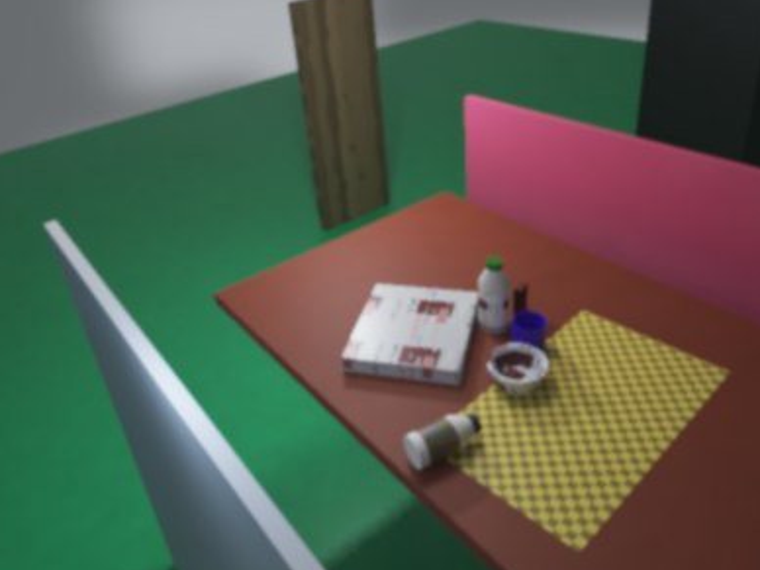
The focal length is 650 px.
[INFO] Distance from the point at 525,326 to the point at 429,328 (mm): 172
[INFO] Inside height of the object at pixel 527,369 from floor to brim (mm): 35
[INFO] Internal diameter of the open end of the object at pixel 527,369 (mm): 87
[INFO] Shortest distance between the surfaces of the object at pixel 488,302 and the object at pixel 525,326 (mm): 28
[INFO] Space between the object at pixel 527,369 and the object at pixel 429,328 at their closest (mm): 43
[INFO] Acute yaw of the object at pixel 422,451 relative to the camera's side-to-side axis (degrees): 28
